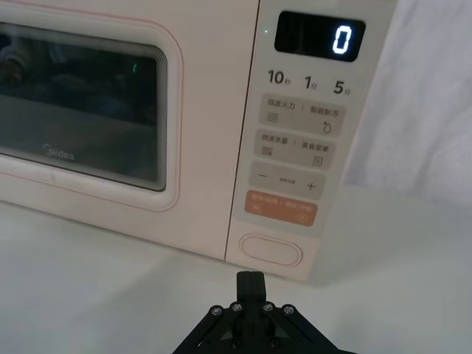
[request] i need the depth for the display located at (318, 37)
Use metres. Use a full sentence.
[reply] The depth of the display located at (318, 37) is 0.179 m.
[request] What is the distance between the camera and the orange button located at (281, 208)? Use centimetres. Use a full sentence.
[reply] Looking through the camera, the orange button located at (281, 208) is about 24.0 cm away.
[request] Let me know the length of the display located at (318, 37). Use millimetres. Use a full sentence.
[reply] The estimated length of the display located at (318, 37) is 52 mm.
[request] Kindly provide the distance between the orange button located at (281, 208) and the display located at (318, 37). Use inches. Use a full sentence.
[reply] The actual distance between the orange button located at (281, 208) and the display located at (318, 37) is close to 5.1 in.
